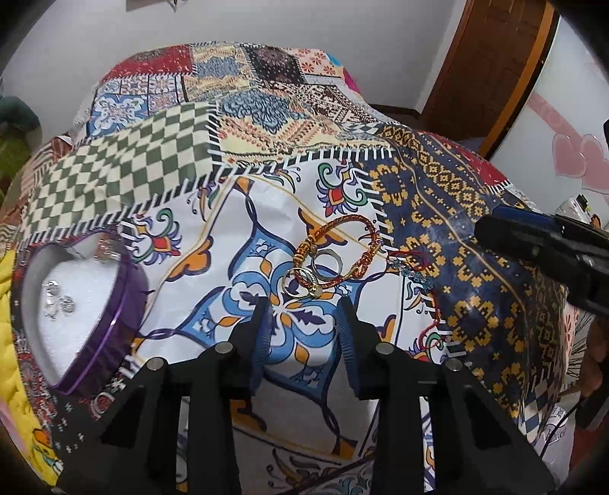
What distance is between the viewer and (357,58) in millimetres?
1238

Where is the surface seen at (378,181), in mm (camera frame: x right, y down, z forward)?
(63, -55, 192)

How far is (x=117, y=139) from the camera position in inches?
6.41

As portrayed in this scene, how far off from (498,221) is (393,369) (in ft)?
0.319

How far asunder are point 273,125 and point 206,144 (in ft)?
0.248

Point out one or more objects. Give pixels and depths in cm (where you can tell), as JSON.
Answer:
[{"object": "purple heart-shaped box", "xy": [126, 305], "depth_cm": 9.5}, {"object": "dark wooden door", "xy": [491, 65]}, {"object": "bright patchwork quilt", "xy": [160, 168], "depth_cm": 15.4}, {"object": "thin red cord", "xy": [415, 259]}, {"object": "braided red-and-gold bracelet", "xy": [343, 244]}]

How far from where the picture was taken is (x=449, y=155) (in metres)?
0.216

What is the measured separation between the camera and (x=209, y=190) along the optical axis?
15.1 centimetres

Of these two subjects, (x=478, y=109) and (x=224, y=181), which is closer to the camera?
(x=224, y=181)

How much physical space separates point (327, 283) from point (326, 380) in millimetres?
63

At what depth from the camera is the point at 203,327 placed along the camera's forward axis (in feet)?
0.368

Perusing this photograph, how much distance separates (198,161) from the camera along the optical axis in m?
0.155

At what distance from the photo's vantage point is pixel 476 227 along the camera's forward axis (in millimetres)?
108

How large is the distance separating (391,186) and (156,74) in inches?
21.79

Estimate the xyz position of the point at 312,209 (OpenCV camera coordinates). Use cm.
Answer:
(0.5, -2.6, 16.7)

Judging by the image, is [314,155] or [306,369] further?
[314,155]

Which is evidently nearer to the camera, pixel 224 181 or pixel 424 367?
pixel 424 367

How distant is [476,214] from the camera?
175 millimetres
